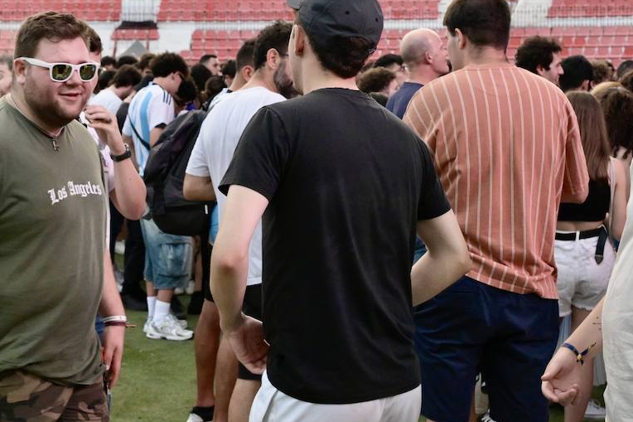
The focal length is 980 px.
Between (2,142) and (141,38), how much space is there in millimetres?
22167

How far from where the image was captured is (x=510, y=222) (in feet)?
10.3

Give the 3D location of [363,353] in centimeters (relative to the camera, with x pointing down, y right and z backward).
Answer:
(32, 10, -223)

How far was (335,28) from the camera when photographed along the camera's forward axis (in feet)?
7.30

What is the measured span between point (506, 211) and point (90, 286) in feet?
4.35

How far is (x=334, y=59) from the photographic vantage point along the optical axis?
2256 mm

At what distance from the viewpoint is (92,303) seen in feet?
8.86

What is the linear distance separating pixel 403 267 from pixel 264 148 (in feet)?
1.50

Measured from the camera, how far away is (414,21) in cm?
2320

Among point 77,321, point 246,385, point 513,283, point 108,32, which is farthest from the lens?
point 108,32

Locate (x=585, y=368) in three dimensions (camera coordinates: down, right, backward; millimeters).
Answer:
(664, 1133, -4212)

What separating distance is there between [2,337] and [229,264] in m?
0.77

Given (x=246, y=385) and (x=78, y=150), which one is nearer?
(x=78, y=150)

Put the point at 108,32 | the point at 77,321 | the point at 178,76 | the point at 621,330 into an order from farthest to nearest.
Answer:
the point at 108,32 > the point at 178,76 > the point at 77,321 > the point at 621,330

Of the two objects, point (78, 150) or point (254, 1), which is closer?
point (78, 150)

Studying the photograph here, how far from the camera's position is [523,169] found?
316 centimetres

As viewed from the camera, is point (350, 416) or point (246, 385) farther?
point (246, 385)

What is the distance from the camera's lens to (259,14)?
80.8 ft

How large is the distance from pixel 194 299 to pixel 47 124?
490 cm

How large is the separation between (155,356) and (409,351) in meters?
4.11

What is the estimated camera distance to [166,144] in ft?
16.7

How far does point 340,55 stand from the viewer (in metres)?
2.25

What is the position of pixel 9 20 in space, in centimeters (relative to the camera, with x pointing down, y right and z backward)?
(-482, -776, -2447)
